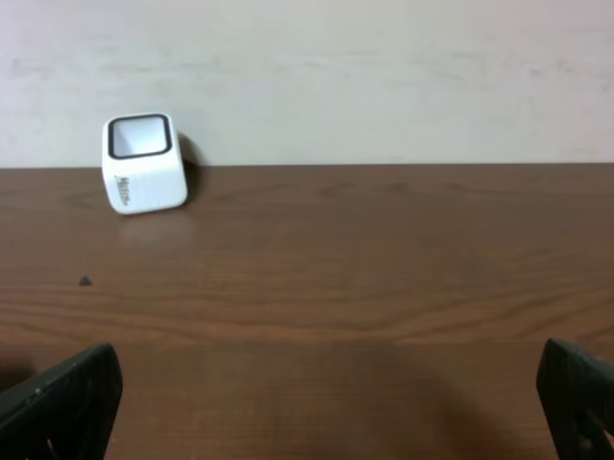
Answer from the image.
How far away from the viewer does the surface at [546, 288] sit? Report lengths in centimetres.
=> Looking through the camera, the surface at [546, 288] is about 36.0cm away.
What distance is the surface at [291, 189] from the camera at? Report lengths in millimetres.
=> From where the picture was taken, the surface at [291, 189] is about 544mm away.
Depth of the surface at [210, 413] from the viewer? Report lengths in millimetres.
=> The z-distance from the camera to the surface at [210, 413] is 271mm.
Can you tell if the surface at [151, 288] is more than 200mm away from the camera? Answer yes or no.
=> Yes.
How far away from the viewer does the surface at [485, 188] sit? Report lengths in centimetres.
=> In camera coordinates, the surface at [485, 188] has a depth of 52.8cm.
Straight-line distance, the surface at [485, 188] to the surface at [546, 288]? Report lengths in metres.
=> The segment joining the surface at [485, 188] and the surface at [546, 288] has a length of 0.200m.
